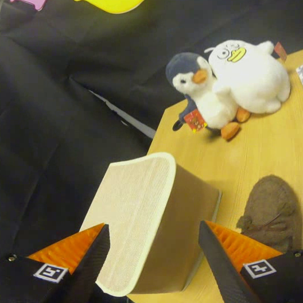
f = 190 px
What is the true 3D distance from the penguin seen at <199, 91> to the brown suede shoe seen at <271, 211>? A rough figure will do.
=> 30 centimeters.
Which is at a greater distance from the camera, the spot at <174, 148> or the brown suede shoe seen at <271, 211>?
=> The spot at <174, 148>.
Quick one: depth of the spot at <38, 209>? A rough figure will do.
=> 76 centimeters.
